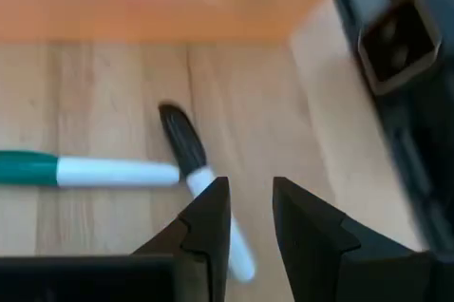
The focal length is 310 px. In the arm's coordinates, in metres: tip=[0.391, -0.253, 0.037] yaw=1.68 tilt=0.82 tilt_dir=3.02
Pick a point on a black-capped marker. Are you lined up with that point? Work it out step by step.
Black-capped marker: at (185, 142)
Spot straight below the gripper: (221, 209)
Error right in the picture ≈ -0.020 m
Error up in the picture ≈ 0.027 m
Picture right, in the arm's axes = (cos(yaw), sin(yaw)) = (cos(1.68), sin(1.68)) = (-0.109, 0.994)
Picture up, in the arm's axes = (-sin(yaw), cos(yaw)) = (-0.994, -0.109)
Move = error right · picture right + error up · picture up = -0.020 · (-0.109, 0.994) + 0.027 · (-0.994, -0.109) = (-0.025, -0.023) m
New position = tip + move = (0.391, -0.253) + (-0.025, -0.023) = (0.366, -0.276) m
Distance to move = √((-0.025)² + (-0.023)²) = 0.034 m
Lined up (within 0.02 m)? 0.034 ≥ 0.02, so no
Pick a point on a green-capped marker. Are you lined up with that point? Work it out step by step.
Green-capped marker: at (65, 169)
Spot straight below the gripper: (221, 209)
Error right in the picture ≈ -0.068 m
Error up in the picture ≈ 0.011 m
Picture right, in the arm's axes = (cos(yaw), sin(yaw)) = (cos(1.68), sin(1.68)) = (-0.109, 0.994)
Picture up, in the arm's axes = (-sin(yaw), cos(yaw)) = (-0.994, -0.109)
Move = error right · picture right + error up · picture up = -0.068 · (-0.109, 0.994) + 0.011 · (-0.994, -0.109) = (-0.004, -0.069) m
New position = tip + move = (0.391, -0.253) + (-0.004, -0.069) = (0.387, -0.322) m
Distance to move = √((-0.004)² + (-0.069)²) = 0.069 m
Lined up (within 0.02 m)? 0.069 ≥ 0.02, so no
